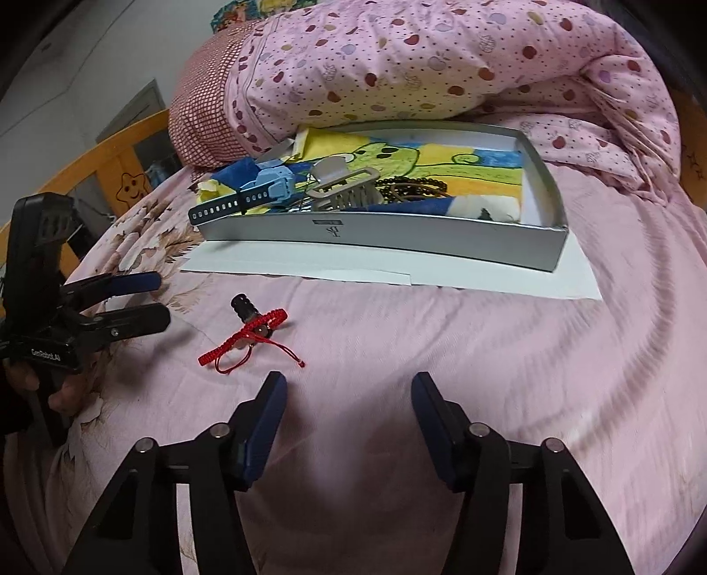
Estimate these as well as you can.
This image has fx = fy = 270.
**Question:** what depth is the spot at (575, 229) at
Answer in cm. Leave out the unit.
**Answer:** 16.3

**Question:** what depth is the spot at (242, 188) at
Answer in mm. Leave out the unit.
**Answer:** 248

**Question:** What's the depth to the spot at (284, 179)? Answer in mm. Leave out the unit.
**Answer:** 242

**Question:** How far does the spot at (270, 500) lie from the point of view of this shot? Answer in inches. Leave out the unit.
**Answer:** 3.8

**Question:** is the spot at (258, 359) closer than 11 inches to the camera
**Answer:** Yes.

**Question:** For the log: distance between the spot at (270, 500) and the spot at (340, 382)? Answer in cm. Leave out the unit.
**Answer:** 6.8

